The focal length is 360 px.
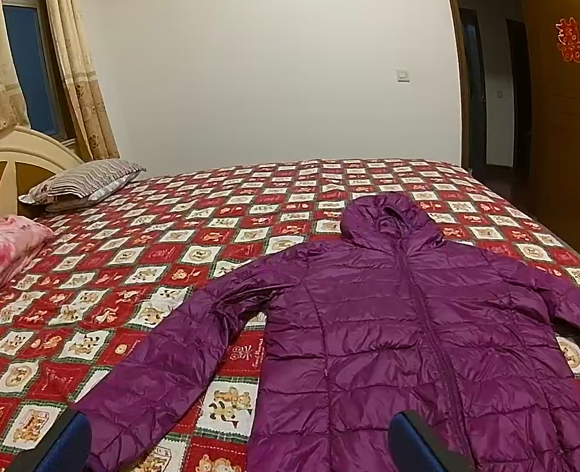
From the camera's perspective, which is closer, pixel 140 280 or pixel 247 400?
pixel 247 400

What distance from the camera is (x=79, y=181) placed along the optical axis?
132.0cm

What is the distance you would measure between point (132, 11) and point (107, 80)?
1.710ft

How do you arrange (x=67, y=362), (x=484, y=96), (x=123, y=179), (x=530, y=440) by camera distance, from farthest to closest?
(x=484, y=96) → (x=123, y=179) → (x=67, y=362) → (x=530, y=440)

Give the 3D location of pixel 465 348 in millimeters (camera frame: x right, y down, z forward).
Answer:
(229, 130, 400)

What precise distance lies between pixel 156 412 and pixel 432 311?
392mm

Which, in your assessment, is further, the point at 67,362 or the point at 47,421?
the point at 67,362

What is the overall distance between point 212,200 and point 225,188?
5.49 inches

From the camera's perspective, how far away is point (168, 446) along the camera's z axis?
31.0 cm

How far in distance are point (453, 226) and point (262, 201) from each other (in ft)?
1.824

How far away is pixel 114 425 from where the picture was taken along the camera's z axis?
0.304 meters

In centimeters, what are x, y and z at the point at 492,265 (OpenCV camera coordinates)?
(37.9, 3.5, 59.0)

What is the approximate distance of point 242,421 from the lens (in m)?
0.344

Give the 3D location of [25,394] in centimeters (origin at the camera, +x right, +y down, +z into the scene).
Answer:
(-36.6, 20.5, 35.9)

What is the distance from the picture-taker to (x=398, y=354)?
1.318ft

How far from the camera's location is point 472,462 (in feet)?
0.833

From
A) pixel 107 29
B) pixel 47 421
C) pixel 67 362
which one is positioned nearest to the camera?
pixel 47 421

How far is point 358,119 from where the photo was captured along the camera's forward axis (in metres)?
2.242

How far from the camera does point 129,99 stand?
2114mm

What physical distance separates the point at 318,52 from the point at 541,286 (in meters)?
2.037

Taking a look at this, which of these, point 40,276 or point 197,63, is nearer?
point 40,276

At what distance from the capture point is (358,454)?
0.938 ft

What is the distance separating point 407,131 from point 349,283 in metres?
2.024
